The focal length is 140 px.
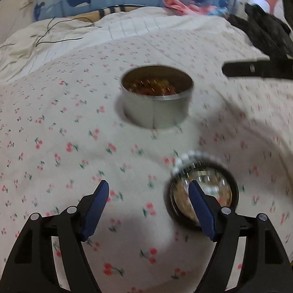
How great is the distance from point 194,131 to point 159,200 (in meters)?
0.101

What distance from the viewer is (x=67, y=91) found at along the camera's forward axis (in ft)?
0.714

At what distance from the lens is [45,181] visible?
0.464ft

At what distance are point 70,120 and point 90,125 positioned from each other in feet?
0.125

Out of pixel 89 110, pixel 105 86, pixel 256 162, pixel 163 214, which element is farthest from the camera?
pixel 105 86

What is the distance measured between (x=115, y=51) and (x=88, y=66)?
0.325 feet

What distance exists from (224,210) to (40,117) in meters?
0.271

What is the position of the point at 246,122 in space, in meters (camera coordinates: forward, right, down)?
(0.184, 0.164, -0.041)

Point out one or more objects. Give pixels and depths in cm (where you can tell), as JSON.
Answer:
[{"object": "black band", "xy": [284, 71]}, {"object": "lid", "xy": [217, 189], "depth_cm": 13.5}, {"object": "round metal tin", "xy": [156, 99], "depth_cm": 14.2}, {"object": "white bead bracelet", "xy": [185, 156]}]

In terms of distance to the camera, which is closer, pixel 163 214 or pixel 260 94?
pixel 163 214

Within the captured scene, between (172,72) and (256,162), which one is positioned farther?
(172,72)

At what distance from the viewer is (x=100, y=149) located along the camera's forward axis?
0.161 meters

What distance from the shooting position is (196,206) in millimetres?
90

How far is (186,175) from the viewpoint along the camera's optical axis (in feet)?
0.465

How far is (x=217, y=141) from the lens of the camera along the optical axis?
17.0 centimetres

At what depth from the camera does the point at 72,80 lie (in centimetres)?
23.7

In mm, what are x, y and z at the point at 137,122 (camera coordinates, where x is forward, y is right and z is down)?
(179, -12, -32)

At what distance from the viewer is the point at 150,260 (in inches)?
3.49
